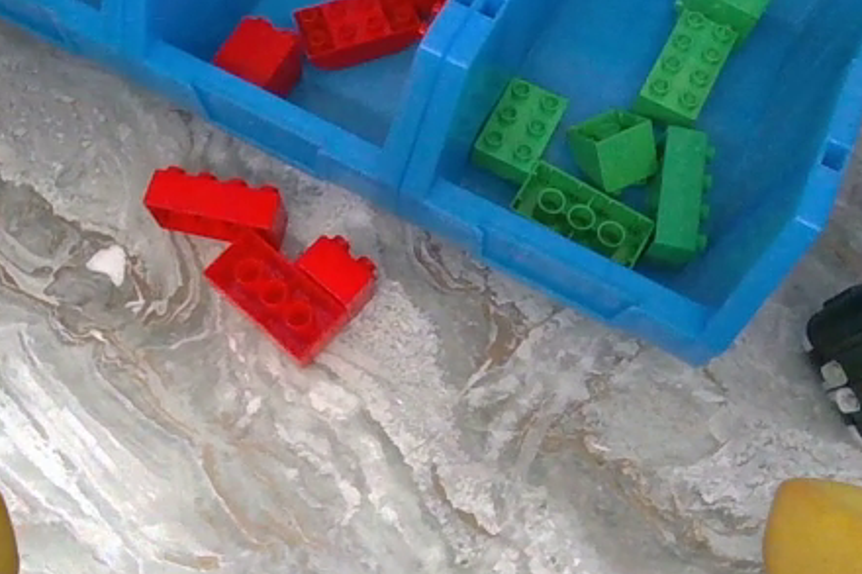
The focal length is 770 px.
If air were blown at the red lego seen at 206,206 from the photo's middle outward, which way would the red lego seen at 206,206 be pushed, right or left?

left

To push the red lego seen at 206,206 aside, should the gripper travel along the right or left part of the frame?

left

